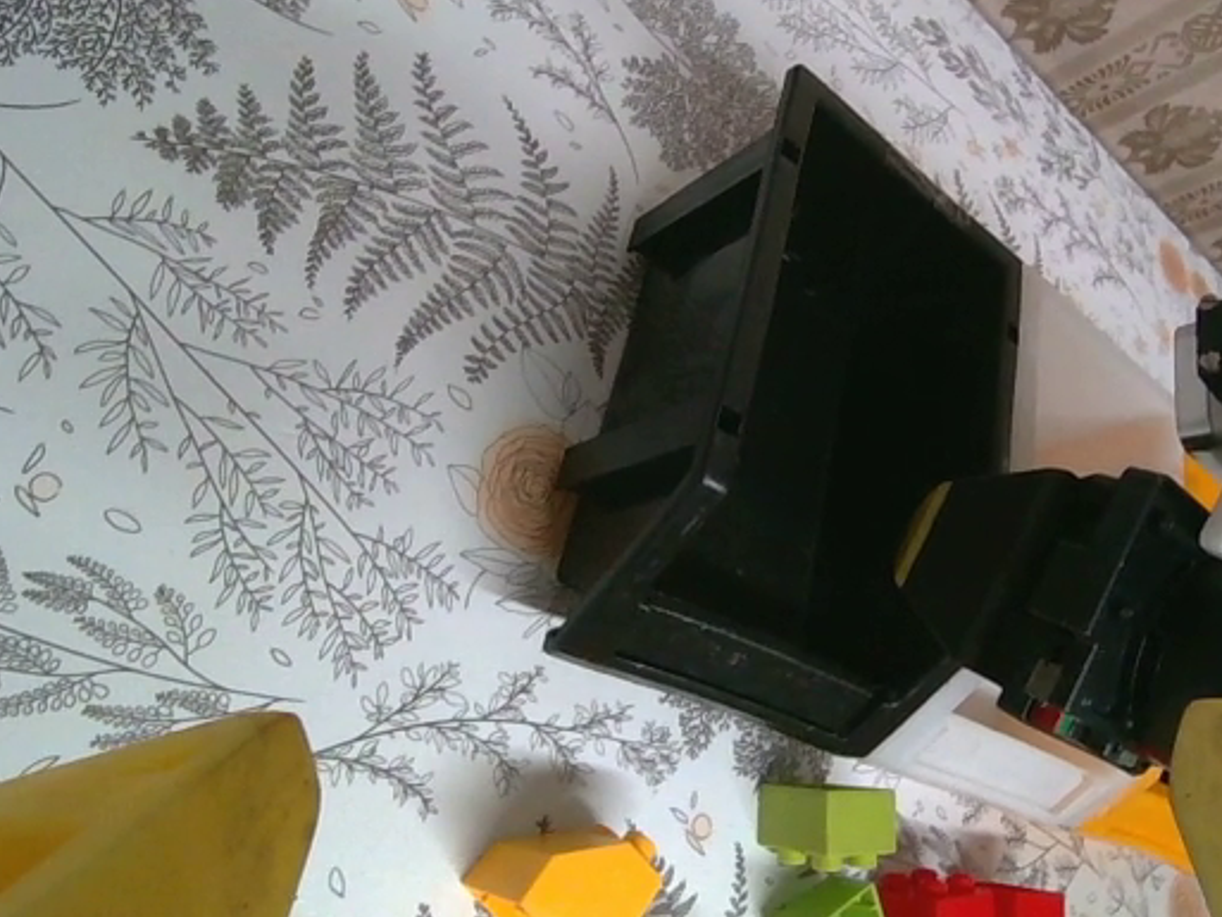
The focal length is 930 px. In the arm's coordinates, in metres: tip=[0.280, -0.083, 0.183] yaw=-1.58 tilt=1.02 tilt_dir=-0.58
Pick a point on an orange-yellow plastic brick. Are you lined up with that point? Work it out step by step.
Orange-yellow plastic brick: at (570, 894)
Spot straight below the gripper: (258, 748)
Offset right in the image ~ 0.068 m
Offset up in the image ~ -0.034 m
Image right, in the arm's axes = (cos(yaw), sin(yaw)) = (cos(-1.58), sin(-1.58)) = (-0.009, -1.000)
Image up, in the arm's axes = (-sin(yaw), cos(yaw)) = (1.000, -0.009)
Move = offset right * image right + offset up * image up = 0.068 * (-0.009, -1.000) + (-0.034) * (1.000, -0.009) = (-0.035, -0.068) m
New position = tip + move = (0.280, -0.083) + (-0.035, -0.068) = (0.245, -0.151) m
Length of the move = sqrt((-0.035)**2 + (-0.068)**2) = 0.076 m
Lined up (within 0.02 m)? 0.076 >= 0.02, so no
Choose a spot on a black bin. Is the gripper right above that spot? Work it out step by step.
Black bin: at (815, 372)
Spot straight below the gripper: (258, 748)
Offset right in the image ~ 0.182 m
Offset up in the image ~ 0.138 m
Image right, in the arm's axes = (cos(yaw), sin(yaw)) = (cos(-1.58), sin(-1.58)) = (-0.009, -1.000)
Image up, in the arm's axes = (-sin(yaw), cos(yaw)) = (1.000, -0.009)
Move = offset right * image right + offset up * image up = 0.182 * (-0.009, -1.000) + 0.138 * (1.000, -0.009) = (0.136, -0.183) m
New position = tip + move = (0.280, -0.083) + (0.136, -0.183) = (0.416, -0.266) m
Length of the move = sqrt(0.136**2 + (-0.183)**2) = 0.228 m
Lined up (within 0.02 m)? 0.228 >= 0.02, so no
